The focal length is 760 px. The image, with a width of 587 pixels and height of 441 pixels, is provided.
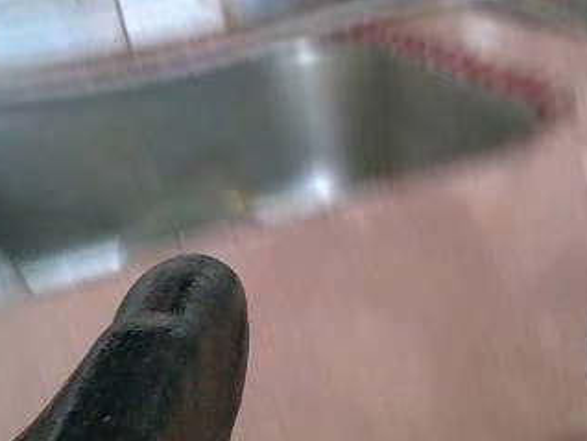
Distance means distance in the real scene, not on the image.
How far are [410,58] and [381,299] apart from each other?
33.3 cm

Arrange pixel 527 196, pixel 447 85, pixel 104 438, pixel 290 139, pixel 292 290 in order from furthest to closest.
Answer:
1. pixel 290 139
2. pixel 447 85
3. pixel 527 196
4. pixel 292 290
5. pixel 104 438

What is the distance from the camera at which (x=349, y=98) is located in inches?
22.89

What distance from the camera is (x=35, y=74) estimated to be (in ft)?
1.910

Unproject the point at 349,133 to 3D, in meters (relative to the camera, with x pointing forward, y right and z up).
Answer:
(0.593, 0.046, 0.069)

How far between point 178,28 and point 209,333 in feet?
1.884

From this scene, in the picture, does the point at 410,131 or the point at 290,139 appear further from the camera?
the point at 290,139

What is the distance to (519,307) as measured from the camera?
0.680 feet

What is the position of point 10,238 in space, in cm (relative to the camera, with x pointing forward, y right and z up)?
(55.2, -20.0, -1.3)

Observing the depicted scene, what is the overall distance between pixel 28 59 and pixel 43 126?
0.092 meters

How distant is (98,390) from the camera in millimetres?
70

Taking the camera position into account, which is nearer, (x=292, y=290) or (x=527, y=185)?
(x=292, y=290)

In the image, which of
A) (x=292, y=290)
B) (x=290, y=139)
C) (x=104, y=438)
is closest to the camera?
(x=104, y=438)

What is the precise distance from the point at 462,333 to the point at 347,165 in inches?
16.17

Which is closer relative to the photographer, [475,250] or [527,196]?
[475,250]

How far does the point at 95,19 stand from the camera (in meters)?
0.607

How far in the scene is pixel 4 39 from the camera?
0.593 m

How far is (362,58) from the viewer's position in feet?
1.863

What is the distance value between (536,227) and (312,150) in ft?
1.205

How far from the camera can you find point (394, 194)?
29.0 cm

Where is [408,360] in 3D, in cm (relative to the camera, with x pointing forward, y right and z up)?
(19.2, 3.0, -3.7)

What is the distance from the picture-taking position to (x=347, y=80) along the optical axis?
0.577 metres
